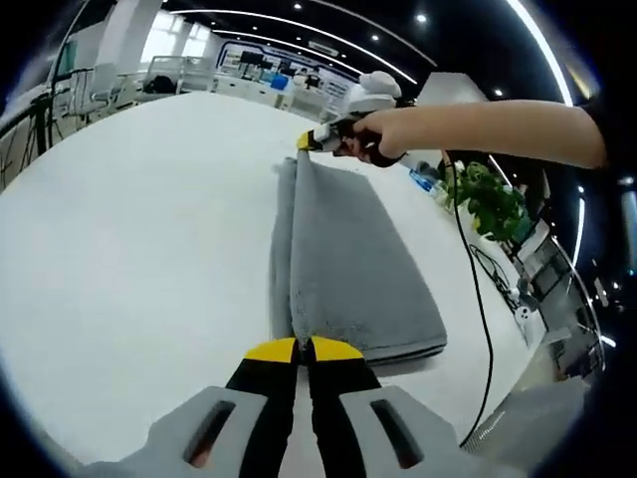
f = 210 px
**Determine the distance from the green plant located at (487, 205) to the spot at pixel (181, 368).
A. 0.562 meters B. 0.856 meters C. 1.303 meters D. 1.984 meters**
B

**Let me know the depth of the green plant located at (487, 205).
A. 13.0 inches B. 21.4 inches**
B

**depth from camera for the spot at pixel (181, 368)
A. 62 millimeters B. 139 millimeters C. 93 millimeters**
C

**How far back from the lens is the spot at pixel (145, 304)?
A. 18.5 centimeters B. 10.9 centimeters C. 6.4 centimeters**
B

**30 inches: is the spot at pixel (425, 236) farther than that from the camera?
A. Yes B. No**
B

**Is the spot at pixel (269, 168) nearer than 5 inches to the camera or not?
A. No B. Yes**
A

